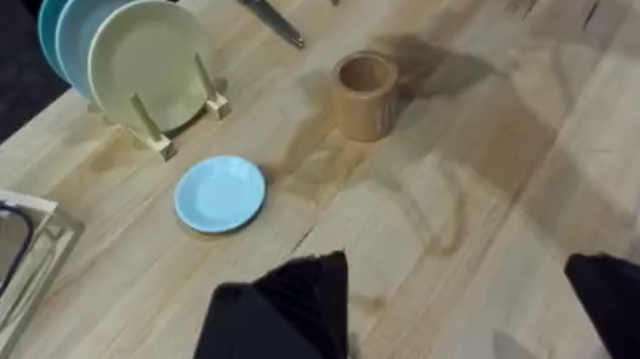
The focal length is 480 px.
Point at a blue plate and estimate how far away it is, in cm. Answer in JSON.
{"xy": [221, 188], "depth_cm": 43.3}
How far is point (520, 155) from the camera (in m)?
0.441
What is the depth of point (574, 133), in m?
0.451
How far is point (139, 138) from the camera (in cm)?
44.9
